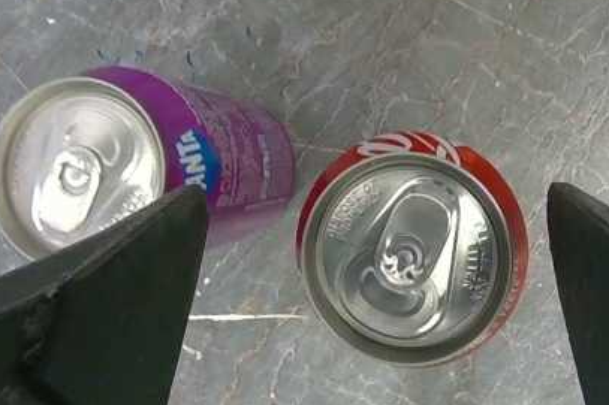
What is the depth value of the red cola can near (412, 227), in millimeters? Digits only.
148
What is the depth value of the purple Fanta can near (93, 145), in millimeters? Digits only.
161
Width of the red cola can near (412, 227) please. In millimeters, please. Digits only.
59
